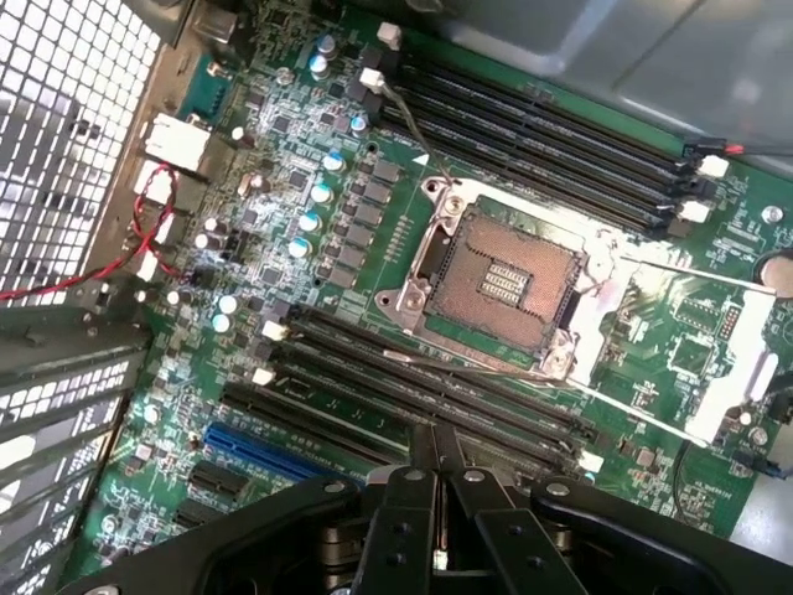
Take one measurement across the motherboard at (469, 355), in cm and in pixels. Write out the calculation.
True span ≈ 29.4 cm
Edges: (142, 279), (778, 427)
Span in pixels = √((778 - 142)² + (427 - 279)²) = 653 px
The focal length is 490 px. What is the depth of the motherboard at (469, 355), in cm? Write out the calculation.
Distance from the camera = focal length × true span / span in pixels = 490 × 29.4 / 653 = 22.1 cm
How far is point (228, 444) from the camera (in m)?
0.223
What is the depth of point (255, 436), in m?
0.231
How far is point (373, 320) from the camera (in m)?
0.226
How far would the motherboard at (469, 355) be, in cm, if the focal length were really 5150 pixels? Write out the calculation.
Distance from the camera = focal length × true span / span in pixels = 5150 × 29.4 / 653 = 231.9 cm
